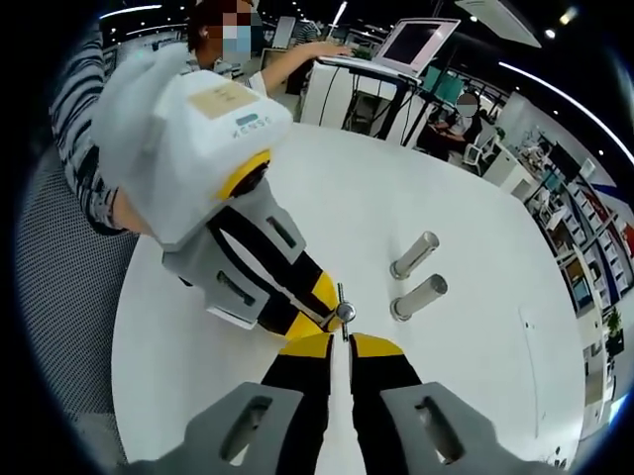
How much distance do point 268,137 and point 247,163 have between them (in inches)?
0.46

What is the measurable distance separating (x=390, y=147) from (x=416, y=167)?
7.8 cm

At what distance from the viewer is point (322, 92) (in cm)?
149.1

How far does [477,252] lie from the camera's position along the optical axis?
297mm

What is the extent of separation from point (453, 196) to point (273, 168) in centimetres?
36.2

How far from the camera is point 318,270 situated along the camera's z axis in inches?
5.86

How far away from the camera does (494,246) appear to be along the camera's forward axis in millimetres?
329

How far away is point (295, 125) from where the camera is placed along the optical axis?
39.4 centimetres

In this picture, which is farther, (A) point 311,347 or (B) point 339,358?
(B) point 339,358

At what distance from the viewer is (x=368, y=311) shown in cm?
19.1

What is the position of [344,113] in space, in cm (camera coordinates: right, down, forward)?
(12.6, -113.4, 159.9)

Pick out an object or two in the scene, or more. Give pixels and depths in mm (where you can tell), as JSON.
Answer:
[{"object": "seated person", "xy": [298, 50]}, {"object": "cotter pin", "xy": [346, 314], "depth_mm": 121}]

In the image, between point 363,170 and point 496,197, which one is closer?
point 363,170

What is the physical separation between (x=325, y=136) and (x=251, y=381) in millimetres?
420

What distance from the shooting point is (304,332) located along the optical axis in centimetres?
12.7

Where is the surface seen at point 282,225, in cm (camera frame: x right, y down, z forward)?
(-3.1, -1.1, 13.6)

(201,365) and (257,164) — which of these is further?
(201,365)

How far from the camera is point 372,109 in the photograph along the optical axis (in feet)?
6.606
